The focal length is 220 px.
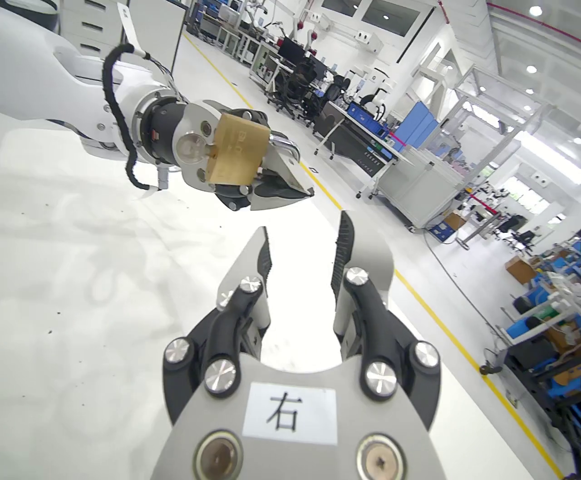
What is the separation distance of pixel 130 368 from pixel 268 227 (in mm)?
320

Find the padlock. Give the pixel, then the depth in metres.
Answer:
(236, 149), 0.159 metres

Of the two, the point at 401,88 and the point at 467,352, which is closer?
the point at 467,352

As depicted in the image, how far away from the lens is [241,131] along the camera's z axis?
0.508ft

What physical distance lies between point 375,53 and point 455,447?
7.588m

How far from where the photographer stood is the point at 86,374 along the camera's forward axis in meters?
0.191

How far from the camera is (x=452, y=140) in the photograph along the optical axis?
2.869 metres

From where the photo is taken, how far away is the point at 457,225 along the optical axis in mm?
3239

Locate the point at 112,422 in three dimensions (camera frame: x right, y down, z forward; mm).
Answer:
(-167, 173, 177)

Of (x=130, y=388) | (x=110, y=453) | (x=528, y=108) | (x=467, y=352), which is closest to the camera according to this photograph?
(x=110, y=453)

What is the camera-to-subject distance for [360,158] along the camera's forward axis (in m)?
3.542

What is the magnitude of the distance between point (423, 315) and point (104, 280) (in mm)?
2143

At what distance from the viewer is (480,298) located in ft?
8.438

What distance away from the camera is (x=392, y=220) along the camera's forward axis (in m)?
3.133

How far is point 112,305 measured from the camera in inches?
9.52

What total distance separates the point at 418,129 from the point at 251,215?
604.5 centimetres

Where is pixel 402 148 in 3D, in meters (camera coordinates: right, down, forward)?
(1.656, -1.272, 3.262)

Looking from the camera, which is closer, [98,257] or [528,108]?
[98,257]
